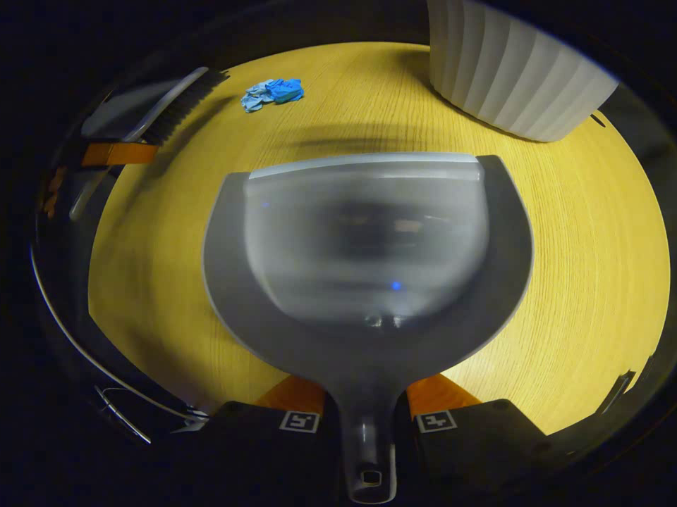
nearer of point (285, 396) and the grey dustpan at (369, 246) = point (285, 396)
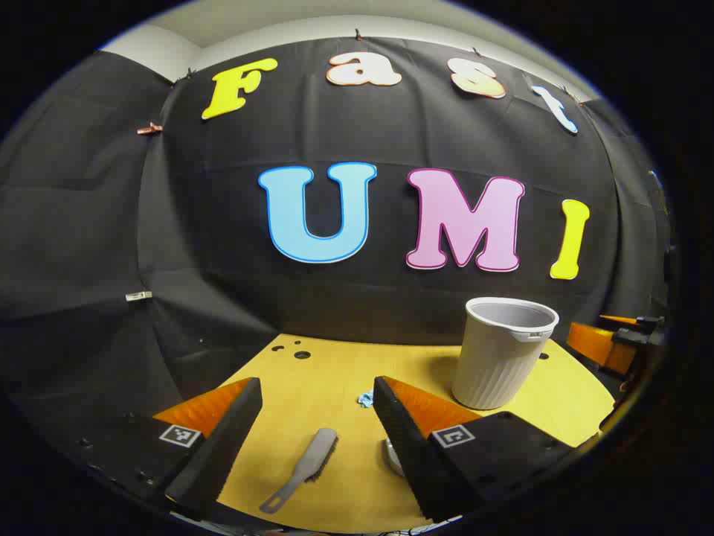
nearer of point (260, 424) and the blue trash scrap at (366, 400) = point (260, 424)
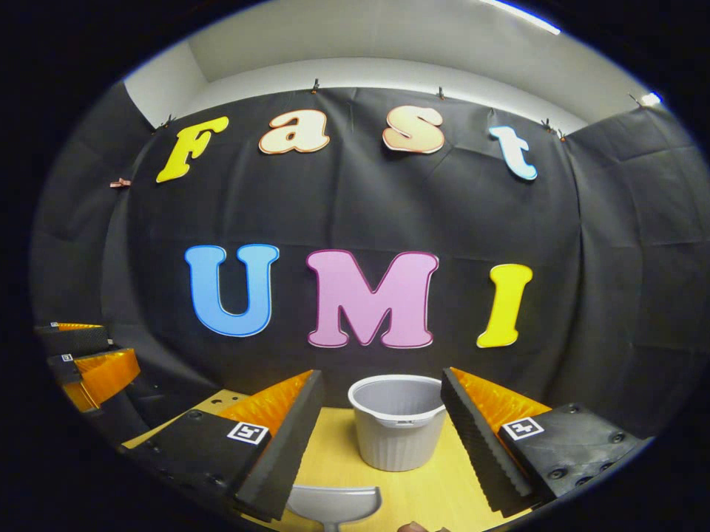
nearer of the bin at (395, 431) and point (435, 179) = bin at (395, 431)
